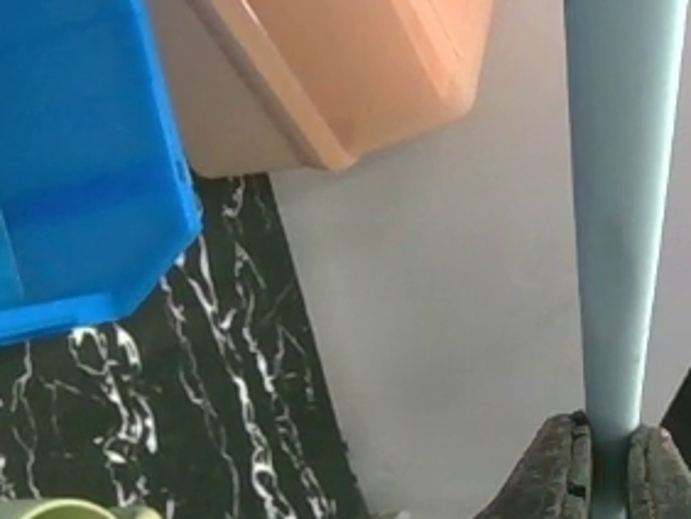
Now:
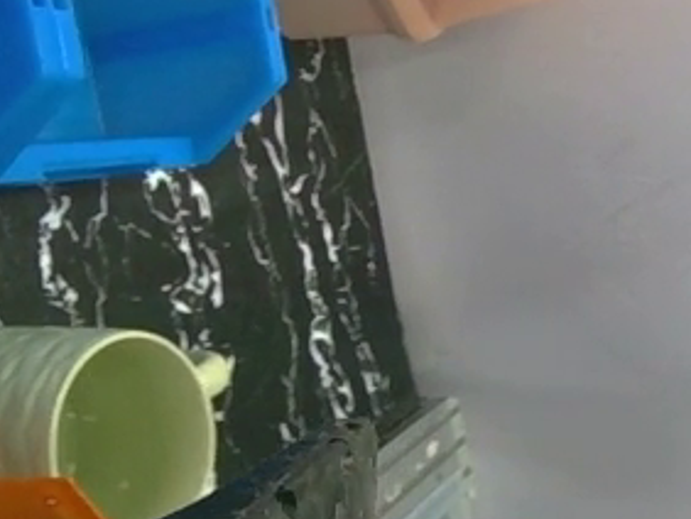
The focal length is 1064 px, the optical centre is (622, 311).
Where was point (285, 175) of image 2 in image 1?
[213, 312]
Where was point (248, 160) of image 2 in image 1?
[175, 302]
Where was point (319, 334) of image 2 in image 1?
[261, 466]
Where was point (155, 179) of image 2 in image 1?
[80, 334]
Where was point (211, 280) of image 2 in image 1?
[145, 426]
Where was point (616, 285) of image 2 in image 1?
[555, 385]
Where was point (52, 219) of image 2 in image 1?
out of view
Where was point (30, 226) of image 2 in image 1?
out of view
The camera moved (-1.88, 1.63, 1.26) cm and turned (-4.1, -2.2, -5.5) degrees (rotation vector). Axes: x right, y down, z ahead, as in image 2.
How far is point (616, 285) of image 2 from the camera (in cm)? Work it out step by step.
In image 1: (555, 385)
Lens distortion: small
Without the rotation = (555, 385) rotated by (4.1, 2.2, 5.5) degrees = (593, 304)
Shift in x = 593 - 616 = -23 px
Pixels from centre = 593 - 622 = -29 px
Depth = (focal length * move right - pixels from centre * move ahead) / shift = (1064 * (-1.88) - (-29) * 1.26) / (-23) = (-2000.32 - (-36.54)) / (-23) = -1963.78 / (-23) = 85.4 cm
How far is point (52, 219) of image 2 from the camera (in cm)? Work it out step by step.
In image 1: out of view, so can't triangulate
Depth by eye ≈ 52.9 cm
